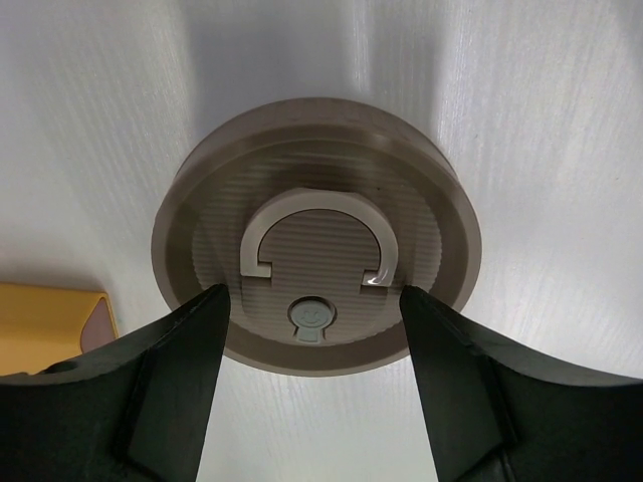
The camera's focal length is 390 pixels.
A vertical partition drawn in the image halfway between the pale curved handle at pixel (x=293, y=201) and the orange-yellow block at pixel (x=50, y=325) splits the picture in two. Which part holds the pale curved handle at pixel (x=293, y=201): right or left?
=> right
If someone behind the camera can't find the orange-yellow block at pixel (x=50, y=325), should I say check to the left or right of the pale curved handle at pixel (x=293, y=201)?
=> left
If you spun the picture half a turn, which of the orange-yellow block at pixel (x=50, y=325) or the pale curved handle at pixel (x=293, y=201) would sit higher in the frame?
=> the orange-yellow block
